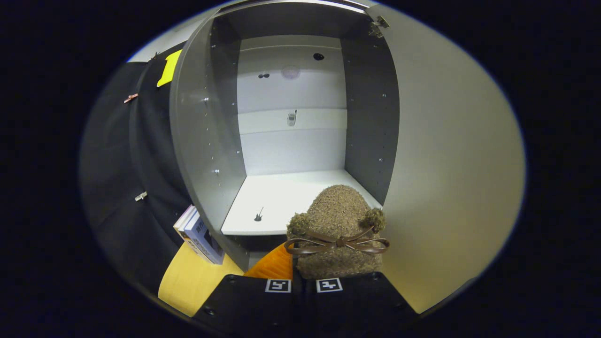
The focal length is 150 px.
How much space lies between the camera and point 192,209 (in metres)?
0.406

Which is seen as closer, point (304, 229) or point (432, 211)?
point (304, 229)

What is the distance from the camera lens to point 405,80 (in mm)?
154

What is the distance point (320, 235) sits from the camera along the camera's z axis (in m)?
0.111

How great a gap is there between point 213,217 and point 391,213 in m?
0.326

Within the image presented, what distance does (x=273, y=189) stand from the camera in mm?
392

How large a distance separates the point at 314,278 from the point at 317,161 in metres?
0.454

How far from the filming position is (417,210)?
186 mm

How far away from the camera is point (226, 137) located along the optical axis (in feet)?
1.053

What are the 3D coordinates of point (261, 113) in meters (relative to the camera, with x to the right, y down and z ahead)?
(-0.129, -0.211, 0.415)

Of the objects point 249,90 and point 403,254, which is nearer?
point 403,254

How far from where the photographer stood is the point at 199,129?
198 millimetres

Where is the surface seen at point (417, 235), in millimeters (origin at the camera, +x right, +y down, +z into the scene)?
(180, 111, 176)

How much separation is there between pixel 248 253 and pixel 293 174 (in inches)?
12.32

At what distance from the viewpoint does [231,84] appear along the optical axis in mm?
316

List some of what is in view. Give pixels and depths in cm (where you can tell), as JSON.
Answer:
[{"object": "smooth yellow-wood floor", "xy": [188, 281]}, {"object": "shoe", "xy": [337, 234], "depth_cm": 11.2}, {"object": "metal hinge", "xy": [378, 26]}, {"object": "open door", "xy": [450, 164]}, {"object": "small dark fitting", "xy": [258, 216], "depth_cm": 28.2}, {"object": "small square marker", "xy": [277, 285], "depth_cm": 6.1}]

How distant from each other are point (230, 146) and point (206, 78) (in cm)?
20.5
